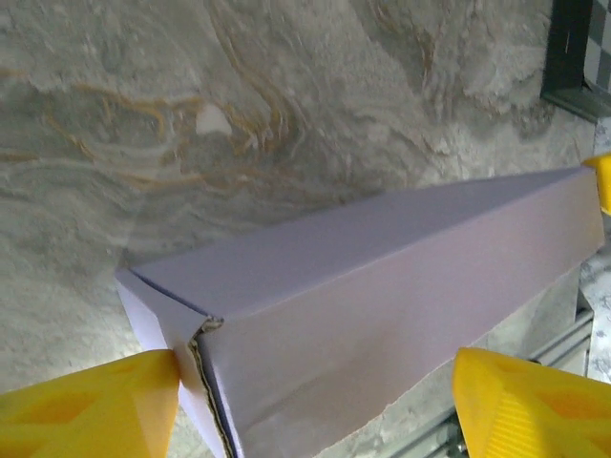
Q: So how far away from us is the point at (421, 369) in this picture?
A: 11.3 cm.
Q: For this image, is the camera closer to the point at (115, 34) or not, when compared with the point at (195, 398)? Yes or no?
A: No.
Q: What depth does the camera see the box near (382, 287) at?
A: 10.3 cm.
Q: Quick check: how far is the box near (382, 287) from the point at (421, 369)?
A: 3.2 cm.
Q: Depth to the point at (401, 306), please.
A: 10.7 cm.
